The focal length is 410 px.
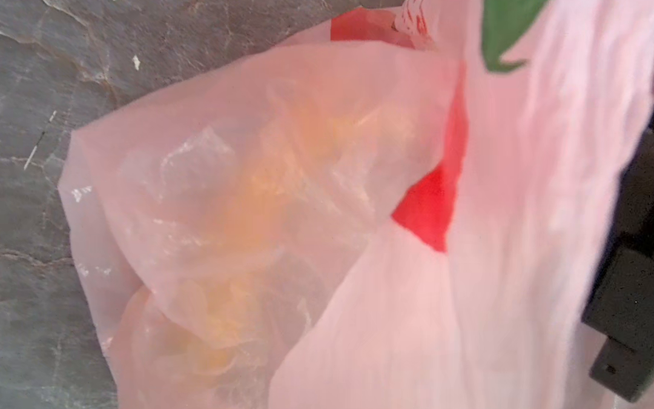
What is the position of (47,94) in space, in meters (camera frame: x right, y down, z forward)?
(-0.111, -0.041, 0.158)

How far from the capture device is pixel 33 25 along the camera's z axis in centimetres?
16.1

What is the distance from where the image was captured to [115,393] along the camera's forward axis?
0.470ft

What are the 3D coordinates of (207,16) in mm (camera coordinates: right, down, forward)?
(-57, -80, 198)

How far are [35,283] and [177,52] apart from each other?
0.11 m

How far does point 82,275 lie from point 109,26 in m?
0.10

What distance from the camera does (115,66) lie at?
17.3 cm

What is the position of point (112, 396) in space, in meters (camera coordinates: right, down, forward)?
(-0.083, 0.069, 0.143)

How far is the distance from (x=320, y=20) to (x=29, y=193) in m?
0.16

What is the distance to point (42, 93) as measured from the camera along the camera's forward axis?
0.16 m

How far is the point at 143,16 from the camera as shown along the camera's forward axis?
18.4 cm

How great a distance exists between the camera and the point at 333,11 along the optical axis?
233 millimetres

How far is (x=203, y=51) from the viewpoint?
7.61 inches

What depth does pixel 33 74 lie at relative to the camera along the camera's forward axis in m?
0.16

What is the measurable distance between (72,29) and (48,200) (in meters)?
0.07

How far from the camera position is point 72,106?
0.528 feet
